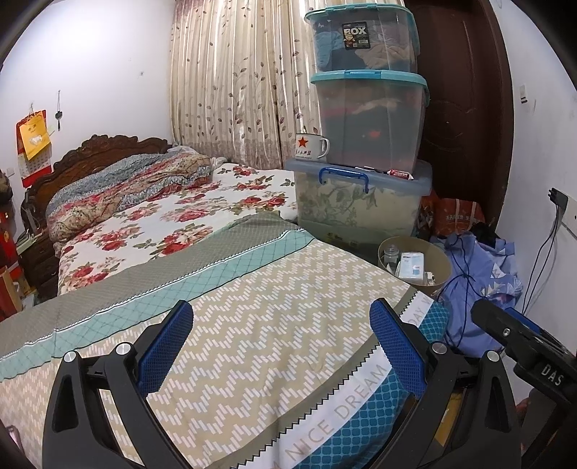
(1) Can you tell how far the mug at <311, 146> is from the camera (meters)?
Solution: 0.64
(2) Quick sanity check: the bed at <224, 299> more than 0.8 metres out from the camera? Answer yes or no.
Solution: no
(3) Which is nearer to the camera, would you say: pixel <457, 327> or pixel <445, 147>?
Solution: pixel <457, 327>
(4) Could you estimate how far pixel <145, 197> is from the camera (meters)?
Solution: 1.27
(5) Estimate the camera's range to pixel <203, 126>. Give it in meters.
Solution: 1.76
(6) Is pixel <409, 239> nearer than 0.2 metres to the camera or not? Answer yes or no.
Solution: no
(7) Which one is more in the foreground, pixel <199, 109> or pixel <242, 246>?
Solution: pixel <242, 246>
